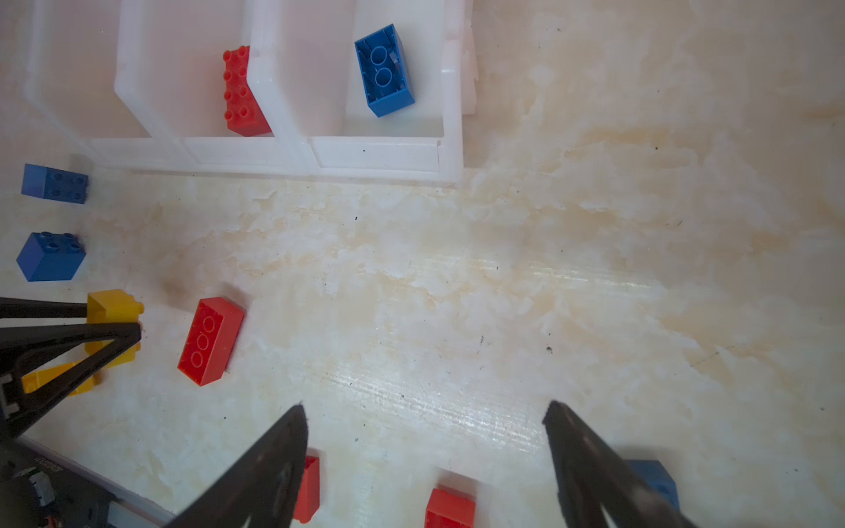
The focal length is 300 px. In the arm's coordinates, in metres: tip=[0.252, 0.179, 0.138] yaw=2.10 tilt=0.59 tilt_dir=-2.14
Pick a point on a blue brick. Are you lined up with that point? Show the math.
Blue brick: pixel (380, 50)
Going straight down, the gripper lands at: (472, 336)
Offset right in the image: about -0.061 m
Offset up in the image: about 0.195 m
Image right, in the arm's axes = (cos(yaw), sin(yaw)) = (cos(2.10), sin(2.10)) = (-0.505, 0.863)
Image up, in the arm's axes = (-sin(yaw), cos(yaw)) = (-0.863, -0.505)
Move = offset right * image right + offset up * image up = -0.061 * (-0.505, 0.863) + 0.195 * (-0.863, -0.505) = (-0.137, -0.151) m
Target = tip + move = (0.252, 0.179) + (-0.137, -0.151) = (0.115, 0.028) m
Distance to move = sqrt((-0.137)^2 + (-0.151)^2) = 0.204 m
Lined up (within 0.02 m)? 0.204 >= 0.02, so no
